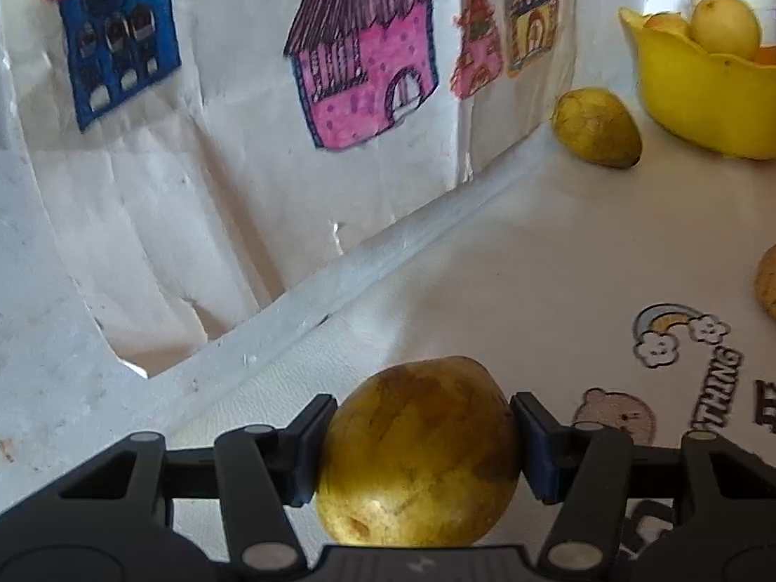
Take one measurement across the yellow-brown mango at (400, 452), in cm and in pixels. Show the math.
Physical size ≈ 4.7 cm
Edges: (320, 452), (519, 452)
Size in pixels = 519 - 320 = 199 px
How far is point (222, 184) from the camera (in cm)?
15.7
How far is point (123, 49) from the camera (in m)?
0.119
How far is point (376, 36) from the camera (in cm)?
19.3
